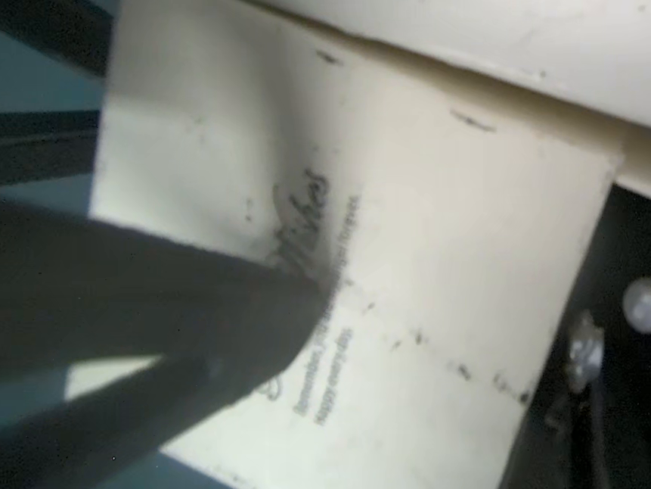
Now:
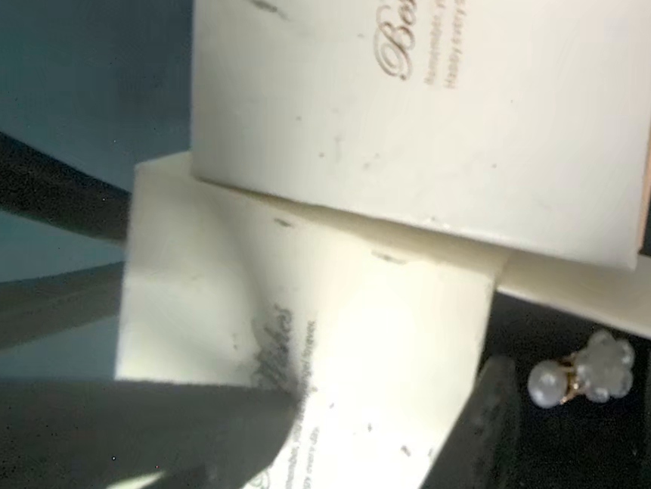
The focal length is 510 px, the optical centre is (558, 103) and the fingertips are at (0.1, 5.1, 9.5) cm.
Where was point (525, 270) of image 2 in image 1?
[650, 160]
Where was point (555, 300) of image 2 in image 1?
out of view
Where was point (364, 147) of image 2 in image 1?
out of view
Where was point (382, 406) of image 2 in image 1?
[438, 313]
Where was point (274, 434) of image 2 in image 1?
[293, 331]
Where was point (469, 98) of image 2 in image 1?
out of view
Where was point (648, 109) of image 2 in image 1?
out of view
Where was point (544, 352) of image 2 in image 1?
[640, 270]
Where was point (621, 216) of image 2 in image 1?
out of view
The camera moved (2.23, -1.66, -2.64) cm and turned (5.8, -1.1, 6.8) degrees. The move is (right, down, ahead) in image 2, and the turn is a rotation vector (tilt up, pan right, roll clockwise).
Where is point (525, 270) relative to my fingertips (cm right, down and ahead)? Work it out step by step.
Match in image 1: (650, 160)
Lens distortion: small
With the camera's turn undone = (650, 160) rotated by (-5.8, 1.1, -6.8) degrees = (671, 201)
Shift in x = 671 - 525 = 146 px
Pixels from centre = 671 - 558 = 113 px
Depth = (focal length · move right - pixels from centre · move ahead) / shift = (510 · 2.23 - 113 · (-2.64)) / 146 = (1137.3 - (-298.32)) / 146 = 1435.62 / 146 = 9.8 cm
Right of the camera ≈ -0.6 cm
Down from the camera ≈ 3.0 cm
From the fingertips = (right, down, depth) - fingertips = (-0.6, 3.0, 9.8) - (0.1, 5.1, 9.5) = (-0.7, -2.1, 0.3) cm
Between the fingers? maybe
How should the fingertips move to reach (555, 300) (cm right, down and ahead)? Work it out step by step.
Match in image 1: out of view, so can't triangulate
Depth ≈ 9.5 cm
Right of the camera ≈ -0.1 cm
Down from the camera ≈ 3.4 cm
From the fingertips = (right, down, depth) - fingertips = (-0.1, 3.4, 9.5) - (0.1, 5.1, 9.5) = (-0.2, -1.7, 0.0) cm
Between the fingers? maybe
